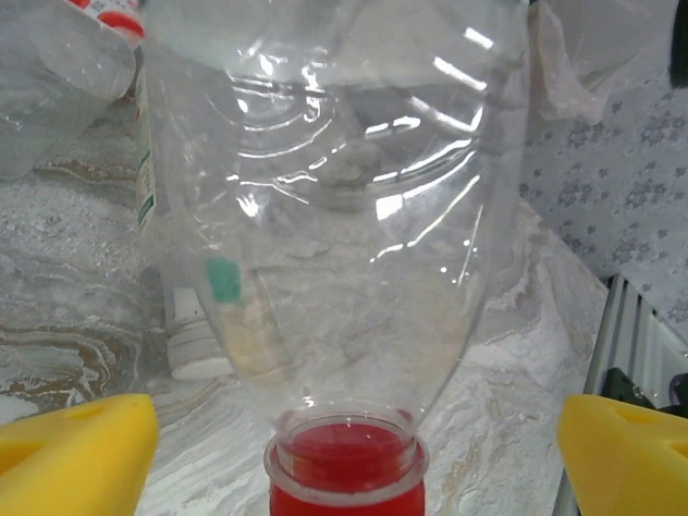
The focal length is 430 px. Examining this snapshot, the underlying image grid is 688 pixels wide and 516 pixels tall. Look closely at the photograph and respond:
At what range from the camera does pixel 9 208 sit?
0.241 metres

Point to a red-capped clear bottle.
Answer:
(334, 215)

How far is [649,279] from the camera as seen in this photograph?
61.2cm

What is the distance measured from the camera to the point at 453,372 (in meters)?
0.343

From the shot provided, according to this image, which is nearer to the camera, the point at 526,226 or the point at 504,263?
the point at 504,263

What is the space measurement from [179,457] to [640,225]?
64.3 cm

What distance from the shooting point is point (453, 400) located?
1.086ft

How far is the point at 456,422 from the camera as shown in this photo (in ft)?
1.052

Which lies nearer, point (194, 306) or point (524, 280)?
point (194, 306)

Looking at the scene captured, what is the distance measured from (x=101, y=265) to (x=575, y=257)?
0.567m

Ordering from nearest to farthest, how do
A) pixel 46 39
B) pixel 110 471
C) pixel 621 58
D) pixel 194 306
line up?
pixel 110 471 → pixel 194 306 → pixel 46 39 → pixel 621 58

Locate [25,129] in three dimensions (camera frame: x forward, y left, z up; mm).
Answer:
(225, 167, 68)

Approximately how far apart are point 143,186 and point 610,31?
0.378 metres

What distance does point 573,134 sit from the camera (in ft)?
1.939

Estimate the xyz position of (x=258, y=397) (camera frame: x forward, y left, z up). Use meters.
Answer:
(0.252, 0.050, -0.083)

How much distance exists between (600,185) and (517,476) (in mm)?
450

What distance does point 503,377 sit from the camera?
1.230 ft

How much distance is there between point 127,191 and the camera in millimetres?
286
